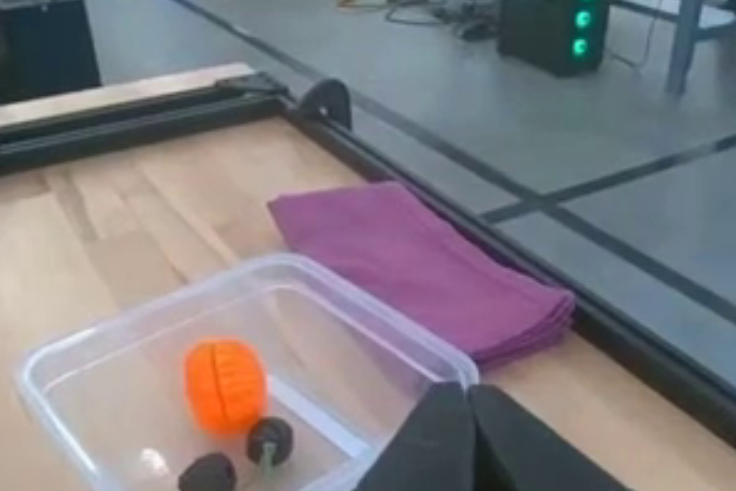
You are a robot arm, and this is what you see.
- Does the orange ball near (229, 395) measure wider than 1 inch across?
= yes
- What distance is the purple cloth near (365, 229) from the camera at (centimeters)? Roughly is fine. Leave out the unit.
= 60
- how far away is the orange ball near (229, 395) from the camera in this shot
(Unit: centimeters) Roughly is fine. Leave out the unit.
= 41
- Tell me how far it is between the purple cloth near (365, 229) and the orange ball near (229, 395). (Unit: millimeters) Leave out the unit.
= 224
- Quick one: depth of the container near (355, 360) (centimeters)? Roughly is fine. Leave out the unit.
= 47
